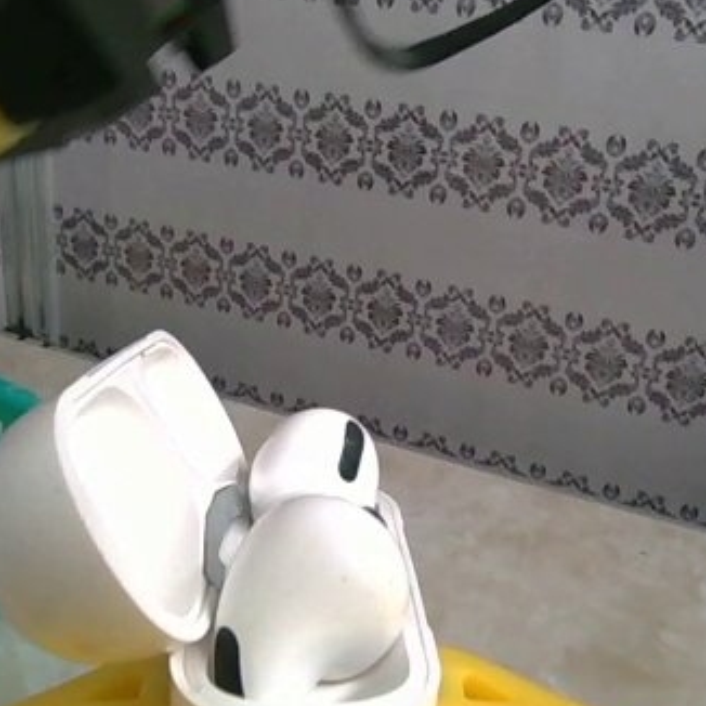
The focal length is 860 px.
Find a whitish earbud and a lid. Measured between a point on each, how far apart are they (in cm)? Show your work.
Whitish earbud: pixel (317, 592), depth ≈ 6.2 cm
Lid: pixel (96, 501), depth ≈ 5.7 cm
Difference in the image plane ≈ 1.7 cm
Depth difference = 6.2 - 5.7 = 0.5 cm
Total distance = √(difference in the image plane² + depth difference²) = √(1.7² + 0.5²) = 1.8 cm
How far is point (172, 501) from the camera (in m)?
0.071
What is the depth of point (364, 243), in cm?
69.1
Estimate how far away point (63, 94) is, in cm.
13.5
